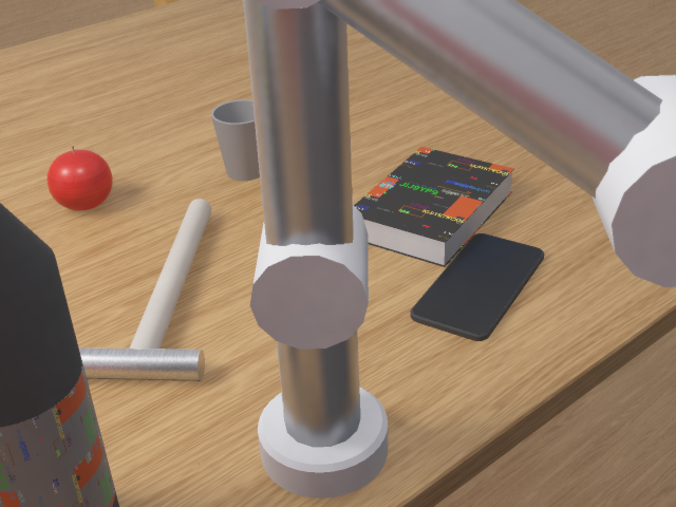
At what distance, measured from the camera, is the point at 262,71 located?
0.513 meters

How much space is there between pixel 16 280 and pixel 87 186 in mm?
522

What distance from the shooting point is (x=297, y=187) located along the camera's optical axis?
0.545 meters

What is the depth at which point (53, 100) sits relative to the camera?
51.15 inches

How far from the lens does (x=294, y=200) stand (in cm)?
55.1

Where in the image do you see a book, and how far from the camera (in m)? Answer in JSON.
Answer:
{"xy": [433, 204], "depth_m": 0.957}

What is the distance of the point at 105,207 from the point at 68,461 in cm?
52.1

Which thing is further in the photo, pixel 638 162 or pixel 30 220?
pixel 30 220

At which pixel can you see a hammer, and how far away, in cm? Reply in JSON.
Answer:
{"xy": [158, 319], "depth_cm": 82.2}

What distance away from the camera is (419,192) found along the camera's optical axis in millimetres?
978

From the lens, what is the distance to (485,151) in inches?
43.96

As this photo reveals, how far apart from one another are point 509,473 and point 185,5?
1.126 metres

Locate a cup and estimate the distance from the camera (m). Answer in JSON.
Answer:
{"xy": [237, 138], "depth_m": 1.040}

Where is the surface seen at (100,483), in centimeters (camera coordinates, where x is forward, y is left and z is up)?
(59.9, 15.6, -15.1)

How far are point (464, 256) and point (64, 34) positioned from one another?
927 mm

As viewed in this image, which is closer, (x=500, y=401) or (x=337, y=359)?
(x=337, y=359)

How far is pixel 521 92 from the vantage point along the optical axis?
0.437 metres

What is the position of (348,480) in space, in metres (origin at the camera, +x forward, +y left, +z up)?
(0.660, -0.007, -0.165)

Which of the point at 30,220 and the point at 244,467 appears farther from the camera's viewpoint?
the point at 30,220

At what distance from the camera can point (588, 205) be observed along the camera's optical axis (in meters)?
1.001
